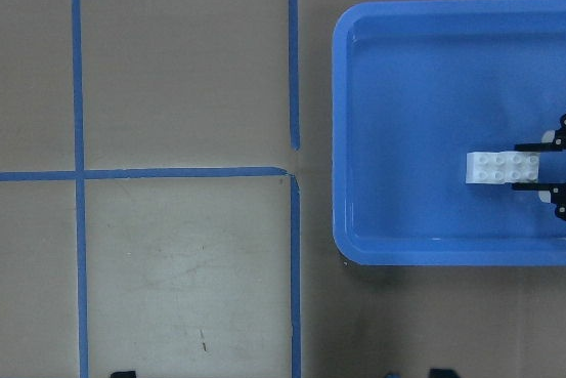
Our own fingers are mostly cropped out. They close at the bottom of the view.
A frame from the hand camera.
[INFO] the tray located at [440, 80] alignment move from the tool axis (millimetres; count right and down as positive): [189, -150]
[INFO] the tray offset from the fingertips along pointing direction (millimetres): 366
